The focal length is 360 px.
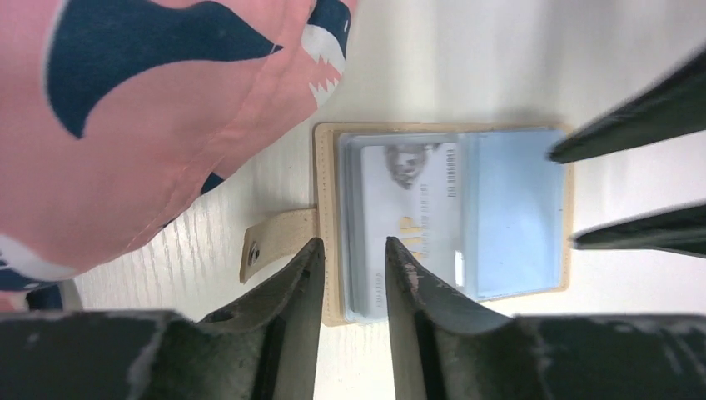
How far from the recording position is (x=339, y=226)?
0.18 m

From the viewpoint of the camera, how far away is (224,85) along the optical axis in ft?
0.30

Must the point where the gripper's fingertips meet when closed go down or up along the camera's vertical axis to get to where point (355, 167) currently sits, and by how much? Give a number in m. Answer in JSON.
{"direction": "up", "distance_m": 0.035}

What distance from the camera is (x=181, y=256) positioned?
0.16 metres

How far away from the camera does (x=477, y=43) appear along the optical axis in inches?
7.74

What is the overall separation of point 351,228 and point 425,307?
0.331 ft

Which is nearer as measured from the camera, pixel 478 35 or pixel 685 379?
pixel 685 379

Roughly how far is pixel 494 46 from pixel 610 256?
0.16 metres

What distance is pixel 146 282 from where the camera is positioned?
160 millimetres

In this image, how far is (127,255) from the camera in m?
0.16

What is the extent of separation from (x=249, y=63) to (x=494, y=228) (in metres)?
0.16

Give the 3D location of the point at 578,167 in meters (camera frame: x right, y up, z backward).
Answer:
(0.139, 0.021, -0.226)

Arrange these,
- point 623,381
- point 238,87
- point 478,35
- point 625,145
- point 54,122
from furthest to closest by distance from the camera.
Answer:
point 478,35
point 625,145
point 238,87
point 54,122
point 623,381

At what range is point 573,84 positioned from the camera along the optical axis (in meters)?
0.22

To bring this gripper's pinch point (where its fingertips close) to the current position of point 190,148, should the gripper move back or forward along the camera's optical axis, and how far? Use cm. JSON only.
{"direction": "back", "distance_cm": 5.3}

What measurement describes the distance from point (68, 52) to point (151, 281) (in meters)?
0.12

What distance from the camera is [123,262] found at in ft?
0.51

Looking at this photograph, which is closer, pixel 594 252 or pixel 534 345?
pixel 534 345

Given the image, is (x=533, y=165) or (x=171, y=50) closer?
(x=171, y=50)

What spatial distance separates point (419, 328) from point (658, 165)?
27.4cm

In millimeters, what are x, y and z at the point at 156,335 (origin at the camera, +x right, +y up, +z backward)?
(-18, -12, -32)

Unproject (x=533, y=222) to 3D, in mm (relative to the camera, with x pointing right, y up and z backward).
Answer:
(104, -12, -213)

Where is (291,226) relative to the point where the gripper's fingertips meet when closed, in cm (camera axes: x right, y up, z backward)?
(-3.0, 0.7, -2.3)

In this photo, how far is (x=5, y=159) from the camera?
6.8 centimetres

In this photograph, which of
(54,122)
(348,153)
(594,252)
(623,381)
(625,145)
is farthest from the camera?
(594,252)

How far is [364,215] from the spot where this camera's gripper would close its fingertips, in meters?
0.03
